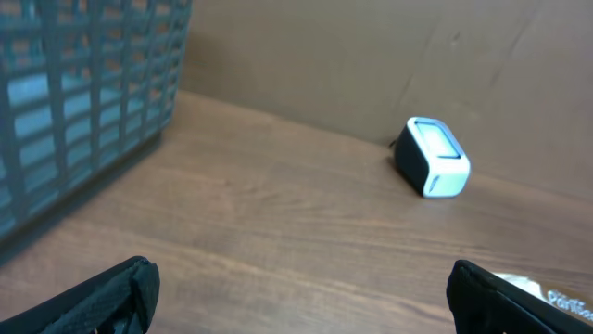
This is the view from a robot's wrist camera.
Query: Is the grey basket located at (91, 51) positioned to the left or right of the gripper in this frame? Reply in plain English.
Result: Compared with the jaws, the grey basket located at (91, 51) is off to the left.
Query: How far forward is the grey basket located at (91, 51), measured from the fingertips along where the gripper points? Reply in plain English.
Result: The gripper's remaining advance to be level with the grey basket located at (91, 51) is 16.2 cm.
